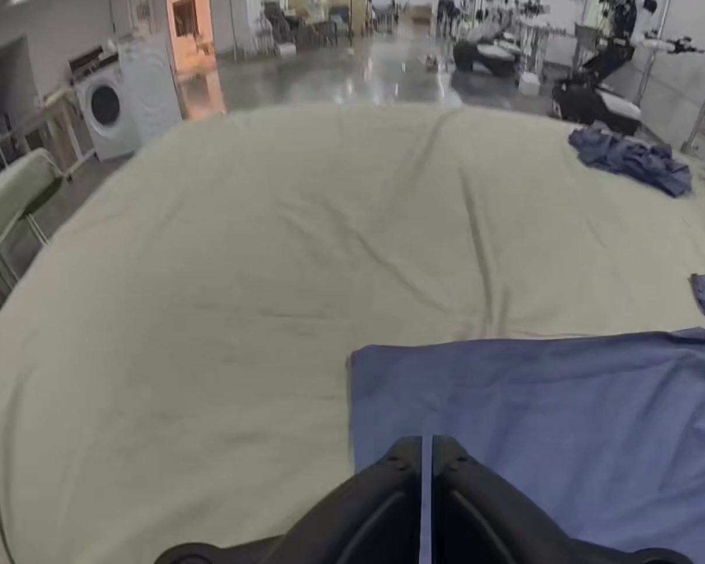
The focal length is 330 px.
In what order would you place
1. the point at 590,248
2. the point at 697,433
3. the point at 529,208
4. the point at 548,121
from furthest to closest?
1. the point at 548,121
2. the point at 529,208
3. the point at 590,248
4. the point at 697,433

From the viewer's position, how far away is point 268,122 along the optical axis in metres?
0.773

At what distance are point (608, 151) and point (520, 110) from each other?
217.4 centimetres

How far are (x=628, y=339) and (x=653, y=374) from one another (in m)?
0.049

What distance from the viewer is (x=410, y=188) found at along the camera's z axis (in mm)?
483

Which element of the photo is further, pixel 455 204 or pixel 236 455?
pixel 455 204

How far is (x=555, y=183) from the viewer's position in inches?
19.32

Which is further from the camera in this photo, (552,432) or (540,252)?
(540,252)

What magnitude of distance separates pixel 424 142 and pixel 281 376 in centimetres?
52.8

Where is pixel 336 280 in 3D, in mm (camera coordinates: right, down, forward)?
(-18, -2, 358)

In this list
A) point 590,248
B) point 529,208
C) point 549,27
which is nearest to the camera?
point 590,248

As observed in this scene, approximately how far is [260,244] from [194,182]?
0.923 feet

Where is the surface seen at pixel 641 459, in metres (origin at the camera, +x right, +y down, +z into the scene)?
(0.236, 0.154, 0.175)

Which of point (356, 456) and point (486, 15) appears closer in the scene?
point (356, 456)

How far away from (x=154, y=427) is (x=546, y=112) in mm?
3098

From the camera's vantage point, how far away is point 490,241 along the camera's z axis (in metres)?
0.385

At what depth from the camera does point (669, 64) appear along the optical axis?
1.560 metres

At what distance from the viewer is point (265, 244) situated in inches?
16.35

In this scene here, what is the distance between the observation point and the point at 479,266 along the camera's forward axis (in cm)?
35.4

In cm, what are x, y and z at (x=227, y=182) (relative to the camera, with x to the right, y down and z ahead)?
(-22.7, -17.5, 55.4)

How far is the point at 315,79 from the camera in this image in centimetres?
333.0

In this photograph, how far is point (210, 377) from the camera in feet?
0.946

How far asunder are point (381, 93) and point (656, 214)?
2735mm
